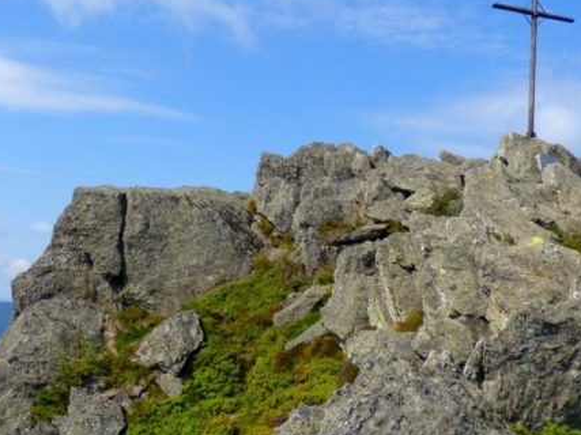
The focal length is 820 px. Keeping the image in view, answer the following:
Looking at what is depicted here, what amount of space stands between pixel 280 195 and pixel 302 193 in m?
1.35

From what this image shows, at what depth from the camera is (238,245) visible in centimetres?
4185

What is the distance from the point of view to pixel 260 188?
150 feet

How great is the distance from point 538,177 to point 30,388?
24.0 m

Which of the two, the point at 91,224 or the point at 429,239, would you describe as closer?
the point at 429,239

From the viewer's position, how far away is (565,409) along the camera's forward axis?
23.9 m

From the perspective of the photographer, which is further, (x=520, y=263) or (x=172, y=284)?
(x=172, y=284)

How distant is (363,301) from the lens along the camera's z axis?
32.6m

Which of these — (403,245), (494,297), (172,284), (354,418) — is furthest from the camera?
(172,284)

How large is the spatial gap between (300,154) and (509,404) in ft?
81.5

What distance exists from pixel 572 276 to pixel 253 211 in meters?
21.1

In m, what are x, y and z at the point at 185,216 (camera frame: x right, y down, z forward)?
(-5.25, -0.04, 42.06)

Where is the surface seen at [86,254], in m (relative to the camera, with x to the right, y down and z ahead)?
(-9.80, 1.80, 40.62)

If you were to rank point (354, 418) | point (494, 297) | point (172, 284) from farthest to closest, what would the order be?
point (172, 284)
point (494, 297)
point (354, 418)

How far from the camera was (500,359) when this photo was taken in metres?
24.4

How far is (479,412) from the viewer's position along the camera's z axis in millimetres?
22512

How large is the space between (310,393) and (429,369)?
6500 mm

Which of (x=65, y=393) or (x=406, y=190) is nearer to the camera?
(x=65, y=393)

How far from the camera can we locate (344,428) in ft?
73.5

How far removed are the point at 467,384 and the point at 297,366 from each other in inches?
376

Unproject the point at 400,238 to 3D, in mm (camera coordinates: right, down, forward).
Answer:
(4489, 857, 33187)

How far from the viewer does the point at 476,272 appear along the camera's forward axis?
29.0m

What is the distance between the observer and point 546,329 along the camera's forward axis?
2448 cm
